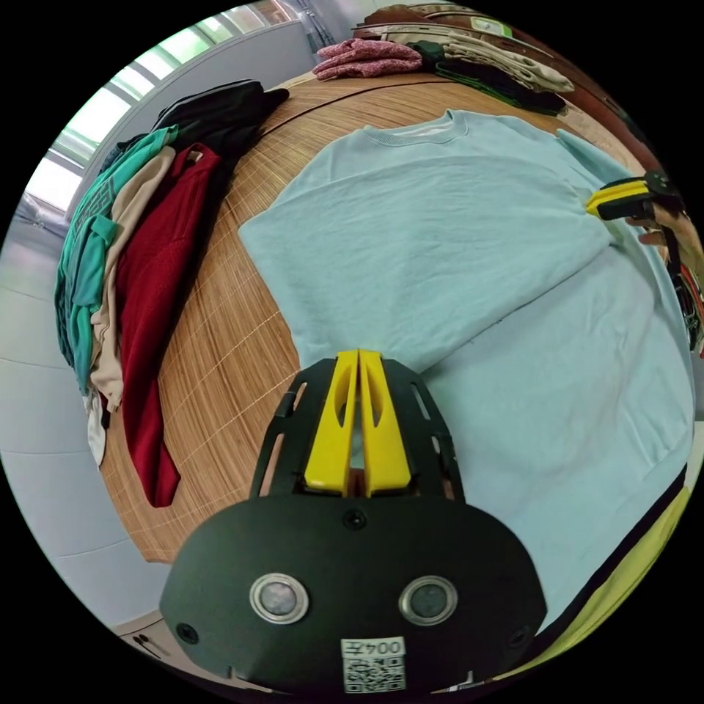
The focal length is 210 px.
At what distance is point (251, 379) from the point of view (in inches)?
9.59

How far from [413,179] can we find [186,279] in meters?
0.423

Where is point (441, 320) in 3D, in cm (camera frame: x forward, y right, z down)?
(18.6, 8.4, -3.6)

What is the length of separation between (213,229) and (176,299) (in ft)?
0.534

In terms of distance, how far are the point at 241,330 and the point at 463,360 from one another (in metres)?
0.272

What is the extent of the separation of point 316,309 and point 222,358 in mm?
162

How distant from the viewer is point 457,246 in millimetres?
196

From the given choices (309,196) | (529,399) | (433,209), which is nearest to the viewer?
(529,399)

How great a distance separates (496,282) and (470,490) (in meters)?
0.216

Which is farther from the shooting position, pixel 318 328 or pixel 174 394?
pixel 174 394

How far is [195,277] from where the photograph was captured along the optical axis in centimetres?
30.7

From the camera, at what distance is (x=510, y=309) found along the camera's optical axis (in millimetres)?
175

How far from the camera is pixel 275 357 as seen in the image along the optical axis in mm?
240

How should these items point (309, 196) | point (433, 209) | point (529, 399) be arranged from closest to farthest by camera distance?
point (529, 399) → point (433, 209) → point (309, 196)

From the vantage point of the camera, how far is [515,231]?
0.180 metres

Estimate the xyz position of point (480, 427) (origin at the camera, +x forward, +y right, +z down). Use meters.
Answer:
(0.170, 0.121, 0.065)

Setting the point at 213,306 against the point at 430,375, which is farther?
the point at 213,306

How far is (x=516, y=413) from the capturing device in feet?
0.533

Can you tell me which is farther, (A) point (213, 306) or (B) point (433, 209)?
(A) point (213, 306)

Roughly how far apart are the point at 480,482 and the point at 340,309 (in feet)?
0.755

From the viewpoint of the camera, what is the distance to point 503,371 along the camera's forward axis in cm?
17.1

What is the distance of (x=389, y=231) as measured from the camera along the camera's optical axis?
216mm

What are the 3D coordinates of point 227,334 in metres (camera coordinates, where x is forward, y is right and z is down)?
(0.264, -0.181, -0.035)
